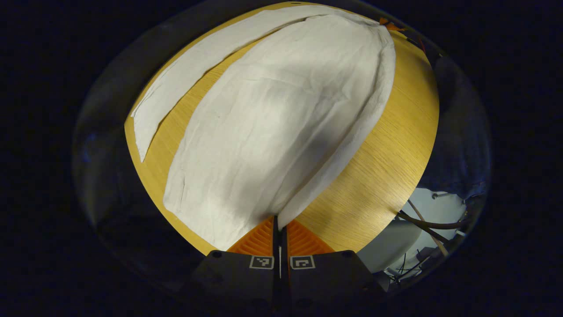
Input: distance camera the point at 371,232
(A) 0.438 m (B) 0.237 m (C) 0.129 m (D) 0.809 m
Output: C
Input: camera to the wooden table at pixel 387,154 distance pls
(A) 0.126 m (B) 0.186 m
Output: A
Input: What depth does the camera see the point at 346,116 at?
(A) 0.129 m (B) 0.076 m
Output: A
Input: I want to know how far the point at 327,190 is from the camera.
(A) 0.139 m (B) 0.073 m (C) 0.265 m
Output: A
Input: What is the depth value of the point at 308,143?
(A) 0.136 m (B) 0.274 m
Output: A
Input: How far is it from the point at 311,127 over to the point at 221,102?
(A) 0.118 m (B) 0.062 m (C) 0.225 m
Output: A
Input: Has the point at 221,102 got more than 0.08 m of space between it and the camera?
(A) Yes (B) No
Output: A
